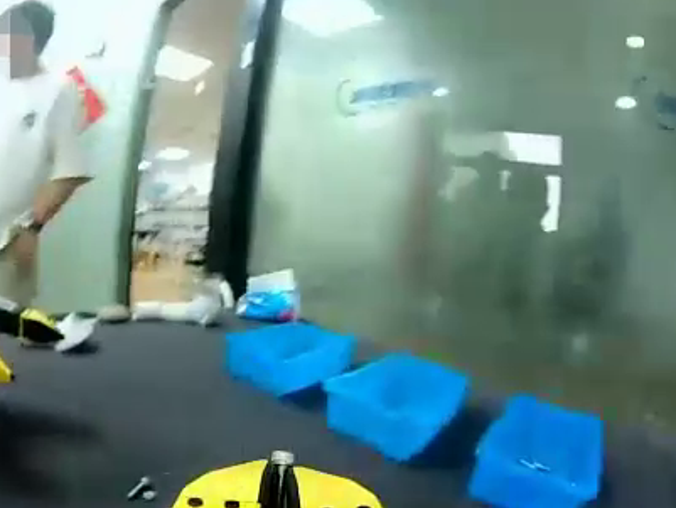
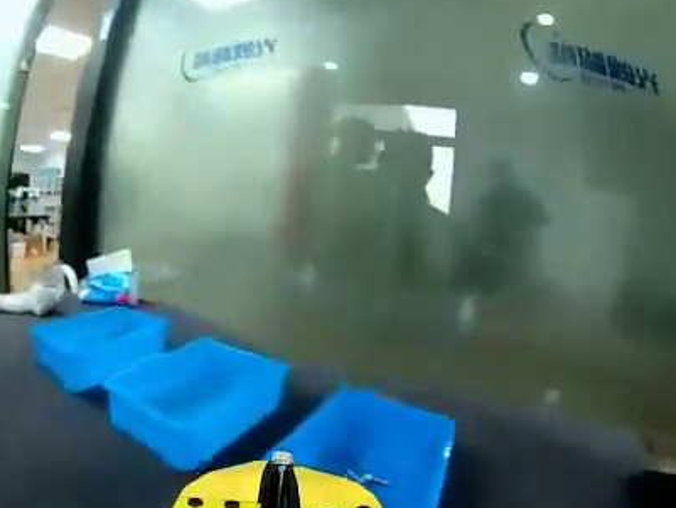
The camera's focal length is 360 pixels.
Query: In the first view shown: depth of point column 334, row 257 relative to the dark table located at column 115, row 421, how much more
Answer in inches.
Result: 20.2
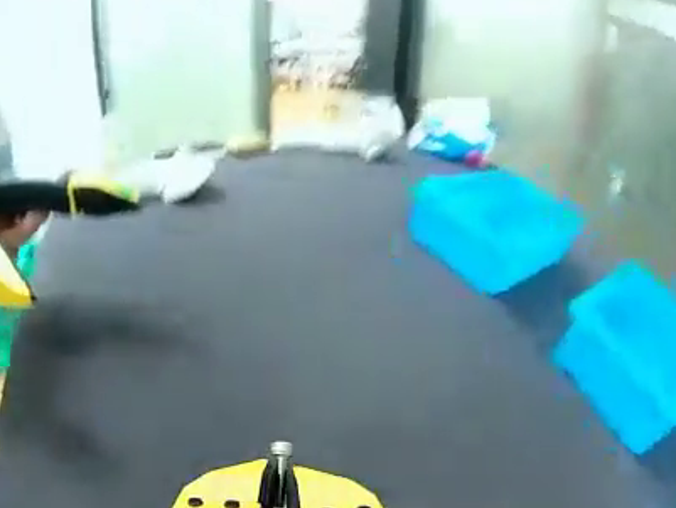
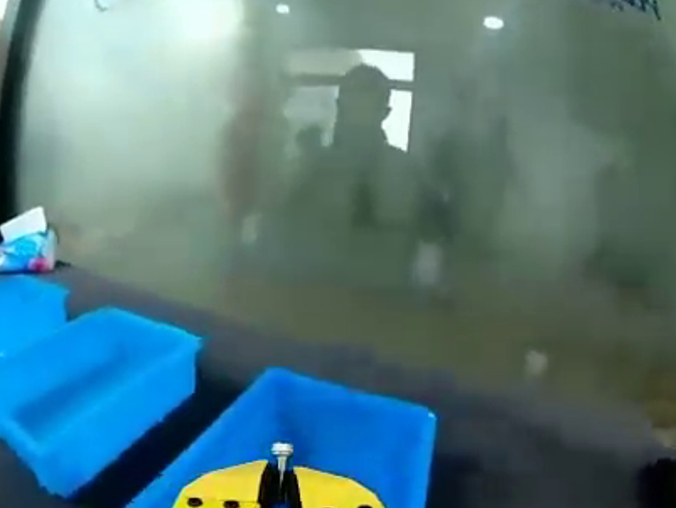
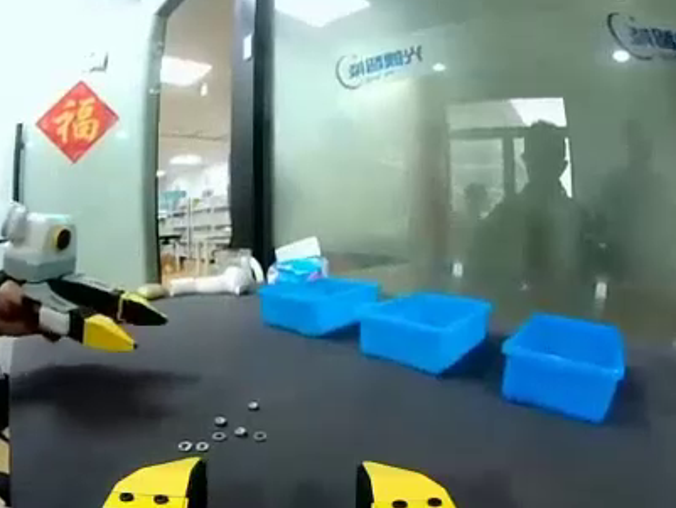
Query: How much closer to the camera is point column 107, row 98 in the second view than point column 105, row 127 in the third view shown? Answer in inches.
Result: 22.1
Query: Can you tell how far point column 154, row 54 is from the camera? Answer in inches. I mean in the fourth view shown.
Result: 16.4
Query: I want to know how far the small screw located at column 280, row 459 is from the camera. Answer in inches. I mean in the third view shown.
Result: 4.1
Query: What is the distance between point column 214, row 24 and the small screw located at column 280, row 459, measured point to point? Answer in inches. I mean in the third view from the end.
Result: 65.5
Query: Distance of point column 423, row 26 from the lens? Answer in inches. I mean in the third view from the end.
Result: 25.7
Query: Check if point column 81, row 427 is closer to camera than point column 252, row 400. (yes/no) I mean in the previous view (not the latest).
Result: Yes
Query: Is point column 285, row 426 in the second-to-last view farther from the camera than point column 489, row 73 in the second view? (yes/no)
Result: No
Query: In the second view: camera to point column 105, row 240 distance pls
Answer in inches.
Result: 30.1
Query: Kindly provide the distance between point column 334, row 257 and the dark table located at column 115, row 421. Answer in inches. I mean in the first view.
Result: 22.8
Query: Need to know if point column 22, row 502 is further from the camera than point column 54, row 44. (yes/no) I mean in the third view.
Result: No
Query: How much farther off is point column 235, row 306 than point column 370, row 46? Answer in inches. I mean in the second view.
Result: 4.5
